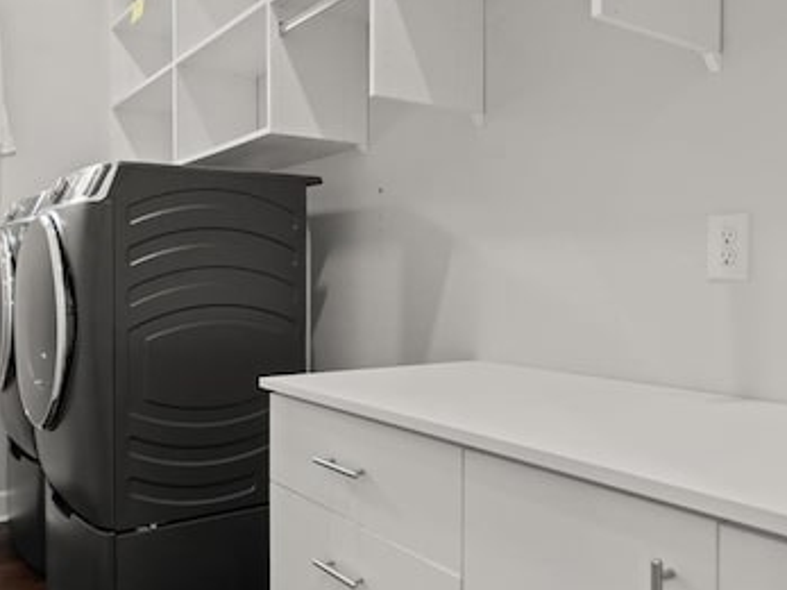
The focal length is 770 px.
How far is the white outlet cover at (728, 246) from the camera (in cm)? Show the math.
Endpoints: (729, 213), (727, 280)
Real size ≈ 11.7 cm
Size in the image = √((729 - 727)² + (280 - 213)²) = 67 px
Distance from the camera = focal length × real size / size in the image = 770 × 11.7 / 67 = 134.5 cm
